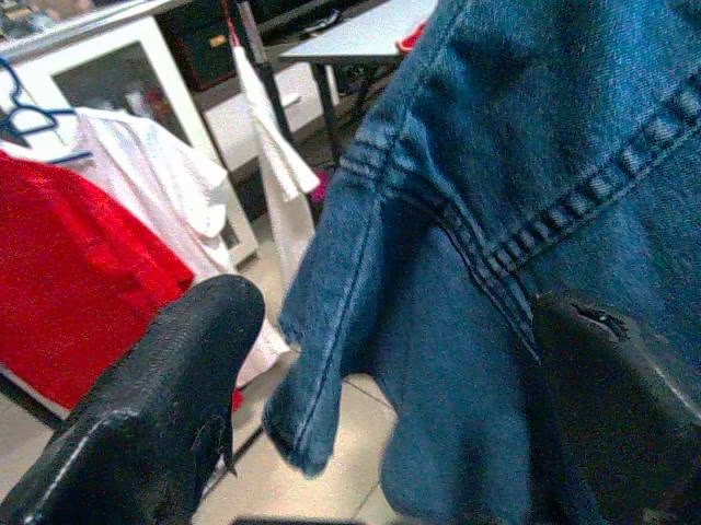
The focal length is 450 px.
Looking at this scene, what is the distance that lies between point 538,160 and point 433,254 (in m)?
0.05

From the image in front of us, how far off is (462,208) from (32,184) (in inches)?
25.15

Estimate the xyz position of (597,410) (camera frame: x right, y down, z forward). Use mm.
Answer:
(43, 26, 78)

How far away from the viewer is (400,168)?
0.14m

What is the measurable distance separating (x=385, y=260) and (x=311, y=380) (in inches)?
1.85

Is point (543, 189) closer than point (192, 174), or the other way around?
point (543, 189)

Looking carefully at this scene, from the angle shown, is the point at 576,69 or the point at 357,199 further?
the point at 357,199

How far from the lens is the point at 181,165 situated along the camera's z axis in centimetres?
68.3

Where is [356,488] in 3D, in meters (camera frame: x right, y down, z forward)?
(0.010, 0.454, 0.898)

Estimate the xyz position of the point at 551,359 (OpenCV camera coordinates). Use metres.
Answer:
(0.043, 0.020, 0.094)

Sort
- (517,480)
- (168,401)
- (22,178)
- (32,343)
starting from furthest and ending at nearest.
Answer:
(32,343), (22,178), (517,480), (168,401)

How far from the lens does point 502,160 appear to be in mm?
129

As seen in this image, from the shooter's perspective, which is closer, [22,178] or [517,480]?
[517,480]

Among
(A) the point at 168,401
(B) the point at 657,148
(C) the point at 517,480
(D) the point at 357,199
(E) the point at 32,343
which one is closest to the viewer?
(A) the point at 168,401

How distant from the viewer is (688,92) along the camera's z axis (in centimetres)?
10.3

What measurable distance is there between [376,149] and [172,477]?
3.99 inches

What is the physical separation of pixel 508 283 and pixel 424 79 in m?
0.07

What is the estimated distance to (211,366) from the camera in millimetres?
75

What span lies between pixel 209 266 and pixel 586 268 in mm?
731

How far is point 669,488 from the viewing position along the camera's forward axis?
0.06 m

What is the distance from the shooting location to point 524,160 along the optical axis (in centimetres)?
12.5

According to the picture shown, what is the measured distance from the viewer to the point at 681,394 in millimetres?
61

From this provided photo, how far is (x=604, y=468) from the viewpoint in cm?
7.5
